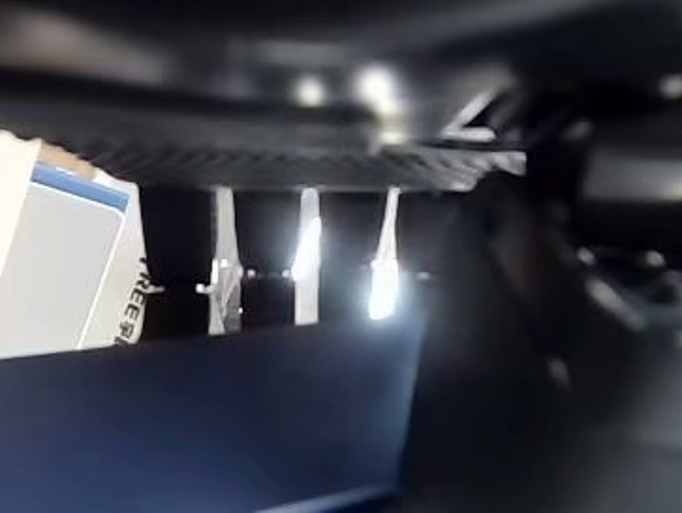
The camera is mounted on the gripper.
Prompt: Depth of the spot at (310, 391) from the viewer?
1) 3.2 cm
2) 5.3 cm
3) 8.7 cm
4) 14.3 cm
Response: 3

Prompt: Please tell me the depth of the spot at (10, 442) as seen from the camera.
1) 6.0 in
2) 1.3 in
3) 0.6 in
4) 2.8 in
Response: 4

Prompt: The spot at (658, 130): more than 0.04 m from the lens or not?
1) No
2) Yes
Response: 2

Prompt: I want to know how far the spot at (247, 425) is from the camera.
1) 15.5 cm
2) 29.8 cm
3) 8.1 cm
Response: 3

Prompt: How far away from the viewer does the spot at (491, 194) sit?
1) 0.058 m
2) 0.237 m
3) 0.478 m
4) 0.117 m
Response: 1

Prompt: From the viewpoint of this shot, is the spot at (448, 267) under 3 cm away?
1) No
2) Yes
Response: 1

